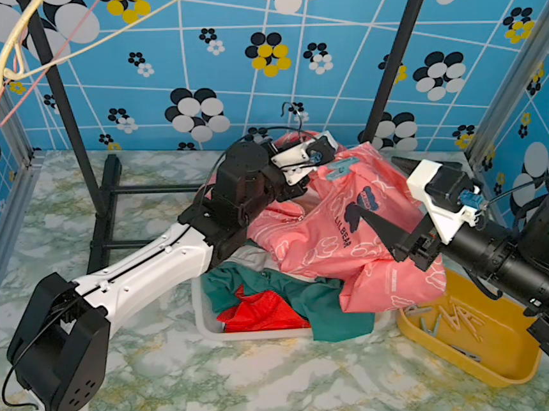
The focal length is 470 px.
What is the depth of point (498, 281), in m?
0.467
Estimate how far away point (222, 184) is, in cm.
61.3
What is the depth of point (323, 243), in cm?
71.0
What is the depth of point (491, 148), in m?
1.199
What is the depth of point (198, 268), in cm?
60.2
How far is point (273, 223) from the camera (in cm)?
81.1
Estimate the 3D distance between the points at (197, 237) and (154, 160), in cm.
65.4
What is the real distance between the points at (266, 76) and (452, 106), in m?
0.471
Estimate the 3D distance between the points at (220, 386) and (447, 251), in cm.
52.6
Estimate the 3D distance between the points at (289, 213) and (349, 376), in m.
0.329
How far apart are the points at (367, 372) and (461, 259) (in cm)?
46.6
